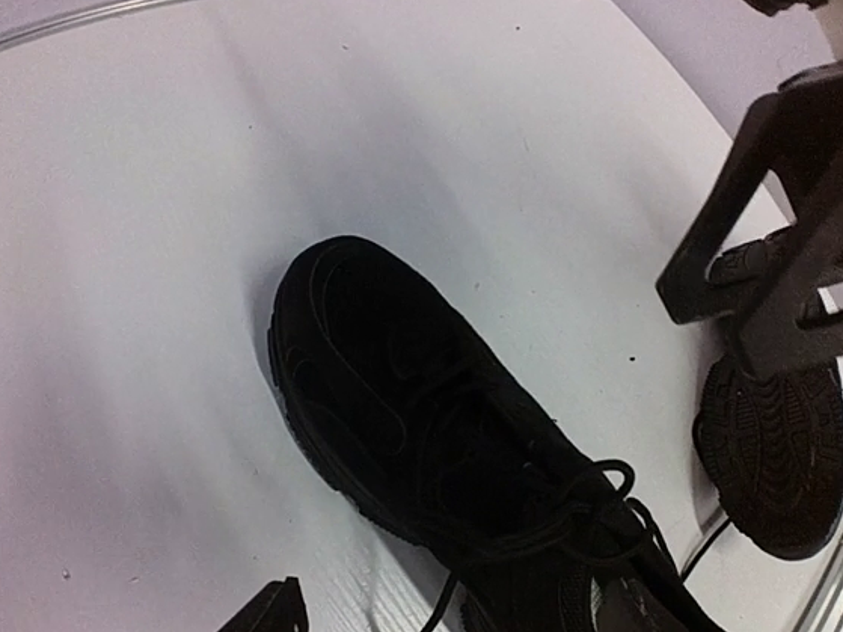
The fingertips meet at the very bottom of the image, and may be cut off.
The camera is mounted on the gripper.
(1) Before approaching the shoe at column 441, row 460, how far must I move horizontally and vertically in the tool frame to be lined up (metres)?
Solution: Move 0.007 m to the left and 0.033 m down.
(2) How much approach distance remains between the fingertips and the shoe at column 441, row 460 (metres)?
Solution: Estimated 0.090 m.
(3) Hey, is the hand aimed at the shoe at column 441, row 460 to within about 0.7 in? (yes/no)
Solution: No
